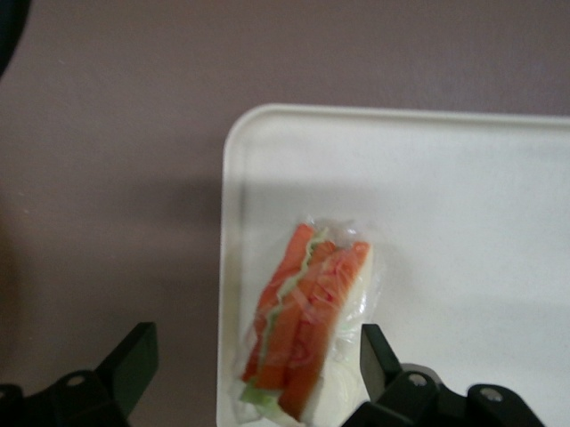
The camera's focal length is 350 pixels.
Input: Could you estimate how far pixel [270, 64] is from the camera?
Output: 22.6 centimeters.
Input: Could you estimate how far pixel [130, 178] is from the camera?
Output: 25.9 centimeters.
Input: Does pixel [194, 130] appear deeper in the image than pixel [80, 366]? Reply YES or NO.
Output: NO.
Input: Could you work out the distance between pixel [130, 178] and pixel [80, 366]?
Output: 17.5 centimeters.
Input: How far does the camera sit from pixel [199, 181]?
Output: 24.9 centimeters.
Input: Give an estimate of the distance between pixel [194, 130] and pixel [199, 181].
Output: 3.6 centimeters.
